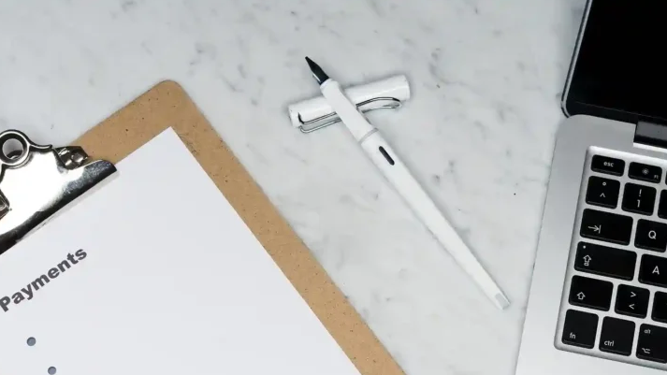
The white pen at pixel (406, 184) length?
About 16.4 cm.
Compute the real length of the pen clip at pixel (358, 106).
I make the pen clip at pixel (358, 106) about 5.5 cm.
Checking: how far is the pen clip at pixel (358, 106) from the white pen at pixel (406, 184)?
Looks like 5.0 cm.
Determine the length of the black keyboard key at pixel (604, 261).
close to 3.0 cm
Check whether the white pen at pixel (406, 184) measures more than 2.6 cm from side to side. True or false?
false
What width must the gripper clear to close on the pen cap at pixel (359, 98)?
I'd say 1.4 cm.
